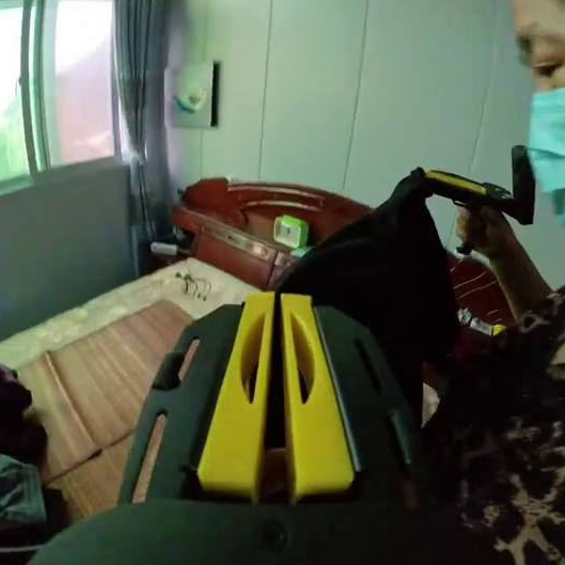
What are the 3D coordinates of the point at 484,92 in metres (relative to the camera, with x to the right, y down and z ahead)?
(0.799, -0.760, 0.899)

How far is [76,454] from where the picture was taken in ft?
2.778

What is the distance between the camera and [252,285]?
1.767 metres

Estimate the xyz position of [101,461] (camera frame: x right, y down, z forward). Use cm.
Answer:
(-66.0, 64.9, 85.1)

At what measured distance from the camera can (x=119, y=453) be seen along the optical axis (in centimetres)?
89.6

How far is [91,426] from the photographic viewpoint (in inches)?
37.94

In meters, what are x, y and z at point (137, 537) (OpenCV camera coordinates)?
(-0.027, 0.047, 0.039)

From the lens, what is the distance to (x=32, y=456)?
2.571ft

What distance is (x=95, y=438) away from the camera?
92.4 centimetres

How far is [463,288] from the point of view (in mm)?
1196

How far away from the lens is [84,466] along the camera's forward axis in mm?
819

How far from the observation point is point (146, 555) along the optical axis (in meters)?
0.036

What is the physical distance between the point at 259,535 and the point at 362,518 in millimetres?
20
